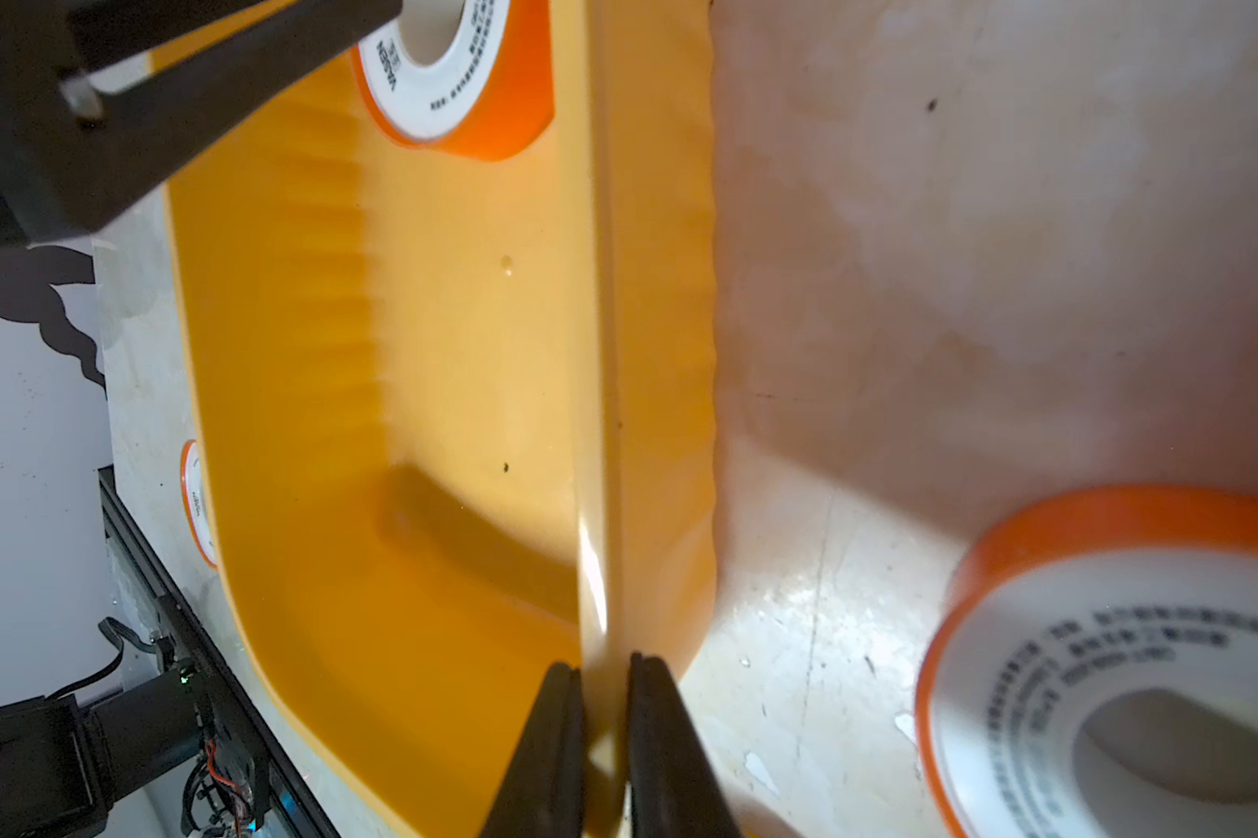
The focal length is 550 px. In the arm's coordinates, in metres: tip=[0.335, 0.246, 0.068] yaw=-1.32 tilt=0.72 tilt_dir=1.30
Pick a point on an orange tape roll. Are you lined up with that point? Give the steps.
Orange tape roll: at (453, 69)
Where the gripper would land, going straight down: (690, 618)
Error right in the image: about -0.068 m
Error up in the image: about 0.118 m
Image right, in the arm's axes = (cos(yaw), sin(yaw)) = (cos(-1.32), sin(-1.32)) = (0.248, -0.969)
Image up, in the arm's axes = (-sin(yaw), cos(yaw)) = (0.969, 0.248)
Move = error right * image right + error up * image up = -0.068 * (0.248, -0.969) + 0.118 * (0.969, 0.248) = (0.097, 0.095) m
Goal = tip + move = (0.335, 0.246) + (0.097, 0.095) = (0.432, 0.341) m
Length of the move = sqrt(0.097^2 + 0.095^2) = 0.136 m
Lined up (within 0.02 m)? 0.136 >= 0.02, so no
